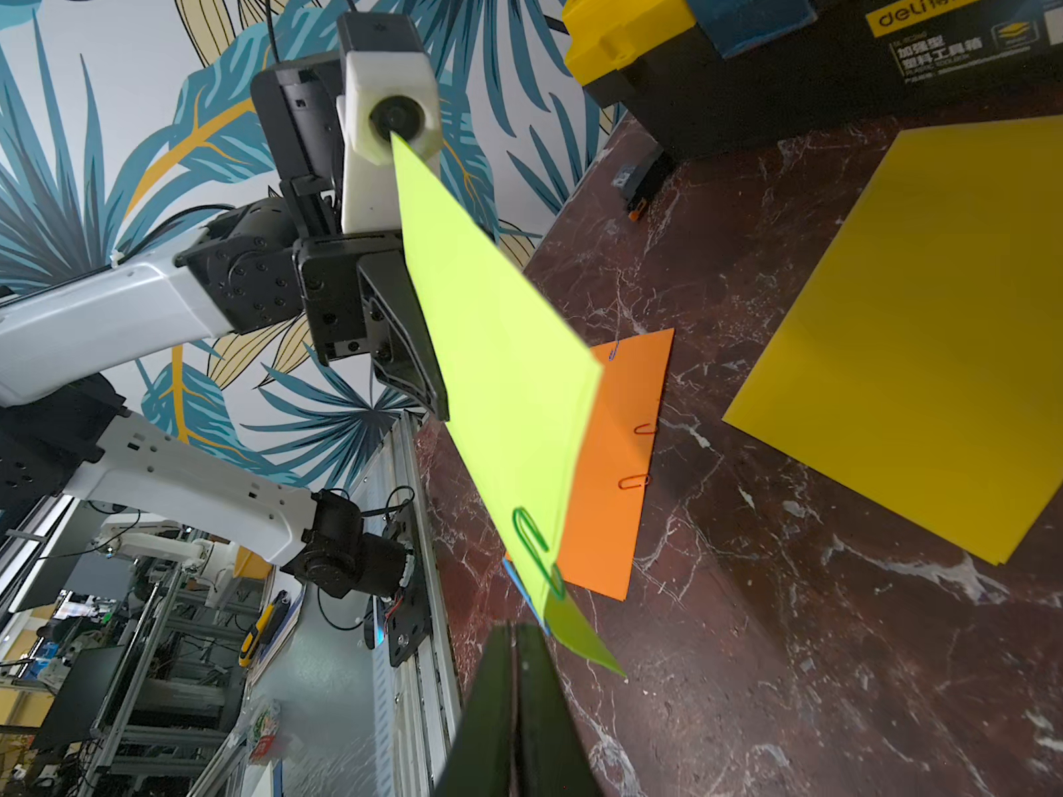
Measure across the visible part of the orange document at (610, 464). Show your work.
Real size ≈ 21.0 cm
Edges: (589, 588), (633, 336)
Apparent size = √((633 - 589)² + (588 - 336)²) = 256 px
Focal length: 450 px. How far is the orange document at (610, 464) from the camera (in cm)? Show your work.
Depth = focal length × real size / apparent size = 450 × 21.0 / 256 = 36.9 cm
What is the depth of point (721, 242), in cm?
38.4
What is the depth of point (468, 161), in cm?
66.6
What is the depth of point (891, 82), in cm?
28.1
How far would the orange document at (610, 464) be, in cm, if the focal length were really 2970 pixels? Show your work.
Depth = focal length × real size / apparent size = 2970 × 21.0 / 256 = 243.6 cm
